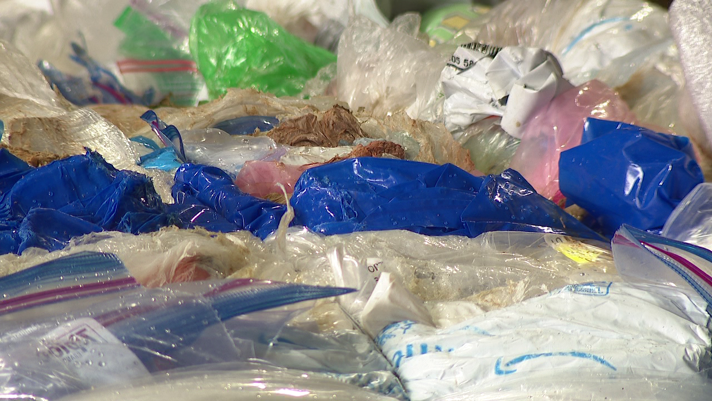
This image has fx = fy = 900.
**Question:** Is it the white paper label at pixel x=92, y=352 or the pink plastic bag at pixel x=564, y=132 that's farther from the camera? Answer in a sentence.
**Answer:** The pink plastic bag is deeper.

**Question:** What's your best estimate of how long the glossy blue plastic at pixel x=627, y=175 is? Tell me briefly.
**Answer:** About 14.0 centimeters.

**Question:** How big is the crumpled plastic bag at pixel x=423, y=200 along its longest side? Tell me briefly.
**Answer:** around 29.0 centimeters

